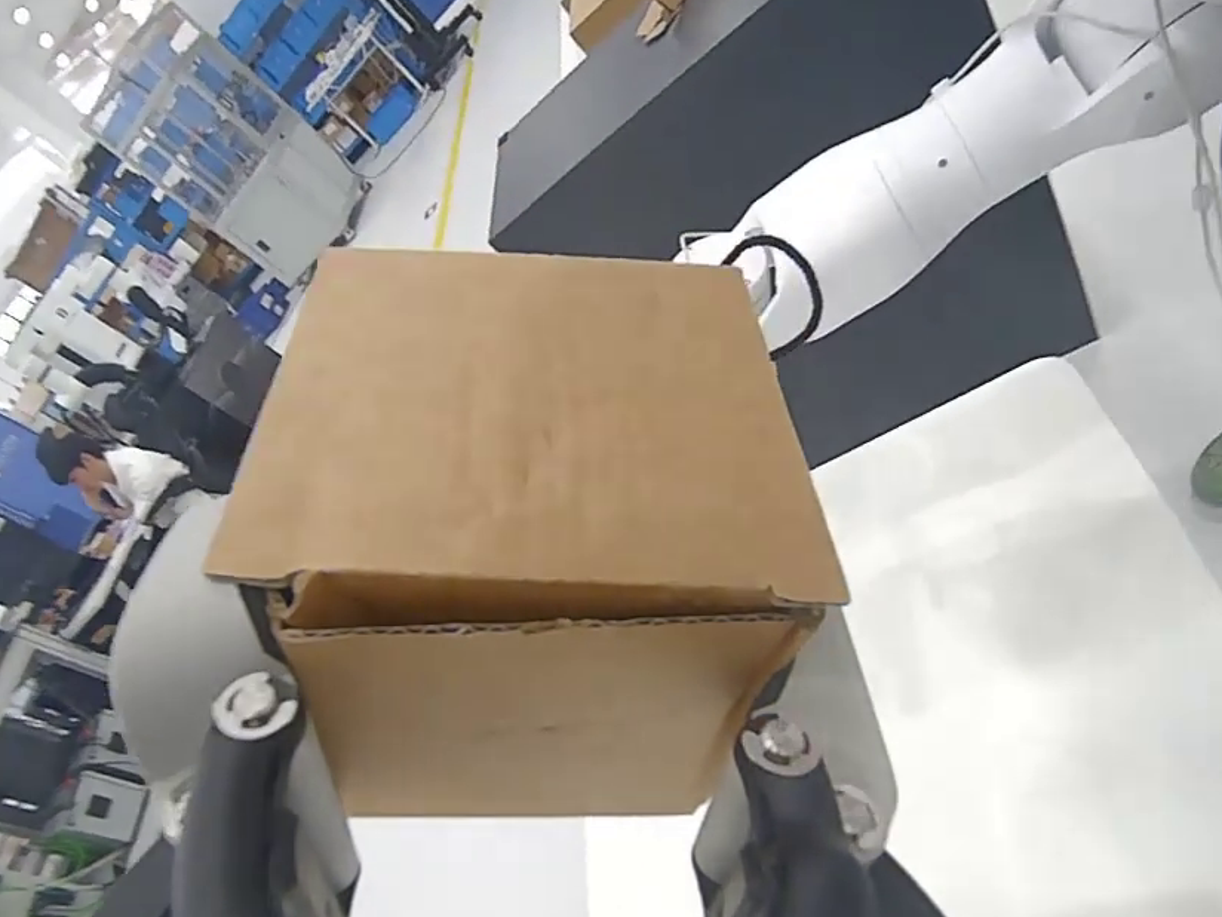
[request] In terms of distance to the camera, which is greater: the carton or the dark counter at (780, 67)?
[reply] dark counter
[request] How wide is the carton, so I know how far to open the claw in centimeters? A rough figure will do. Just the number.
[reply] 8
